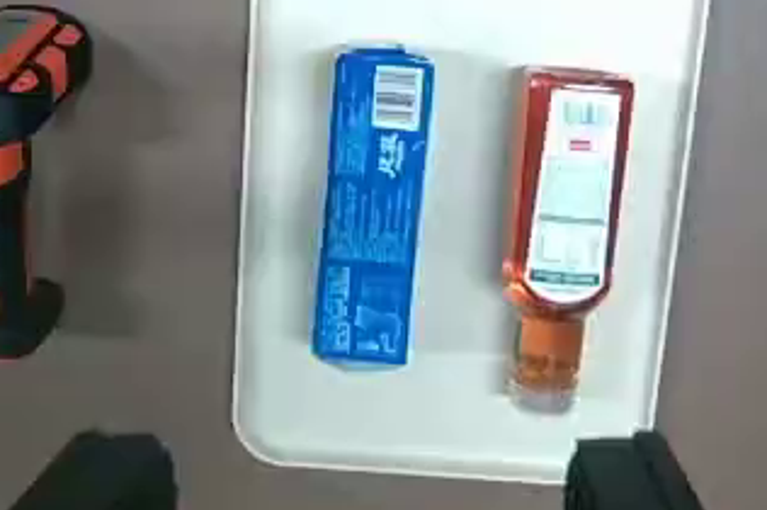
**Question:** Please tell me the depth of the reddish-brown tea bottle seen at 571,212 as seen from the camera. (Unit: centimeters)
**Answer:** 51.5 cm

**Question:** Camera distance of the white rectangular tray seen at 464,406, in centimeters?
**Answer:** 60.0 cm

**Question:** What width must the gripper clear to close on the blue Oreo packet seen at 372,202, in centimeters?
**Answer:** 5.3 cm

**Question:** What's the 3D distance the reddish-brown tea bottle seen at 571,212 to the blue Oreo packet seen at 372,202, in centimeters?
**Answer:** 10.9 cm

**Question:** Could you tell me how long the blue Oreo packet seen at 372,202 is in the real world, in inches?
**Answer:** 7.1 in

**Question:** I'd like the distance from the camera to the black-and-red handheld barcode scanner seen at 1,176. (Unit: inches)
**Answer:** 19.6 in

